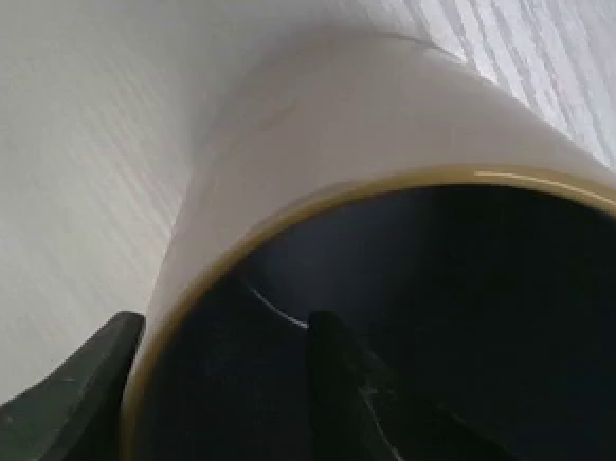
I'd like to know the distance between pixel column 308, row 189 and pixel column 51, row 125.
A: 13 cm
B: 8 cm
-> A: 13 cm
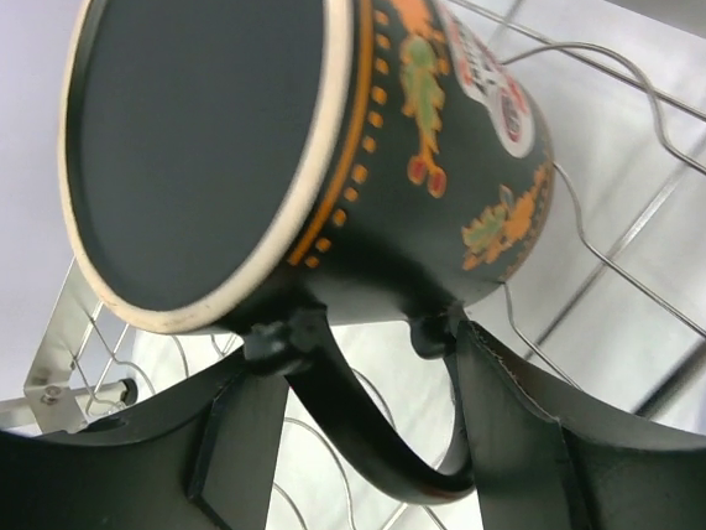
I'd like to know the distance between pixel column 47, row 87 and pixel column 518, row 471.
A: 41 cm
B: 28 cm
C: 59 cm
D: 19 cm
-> A: 41 cm
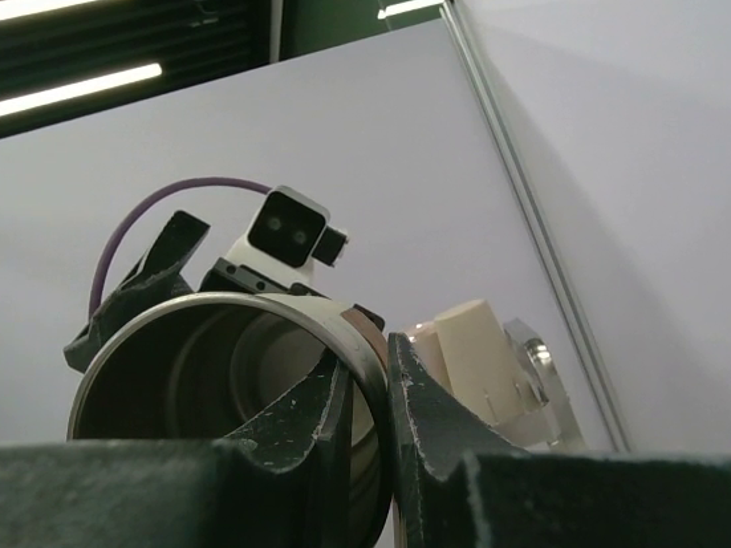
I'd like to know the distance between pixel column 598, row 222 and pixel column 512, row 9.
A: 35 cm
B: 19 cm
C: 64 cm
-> A: 35 cm
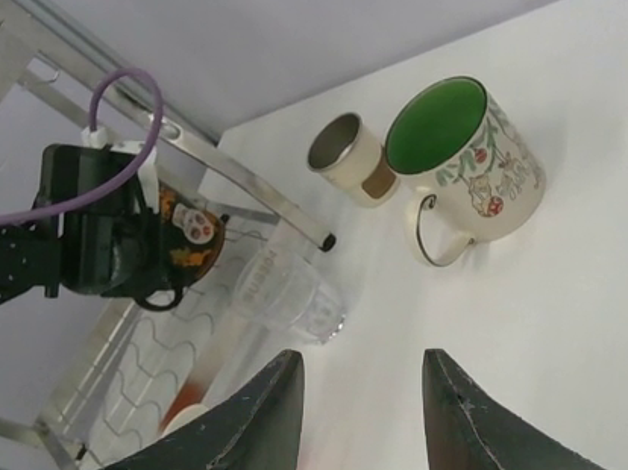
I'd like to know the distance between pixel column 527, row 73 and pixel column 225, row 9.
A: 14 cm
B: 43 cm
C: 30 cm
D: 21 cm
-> B: 43 cm
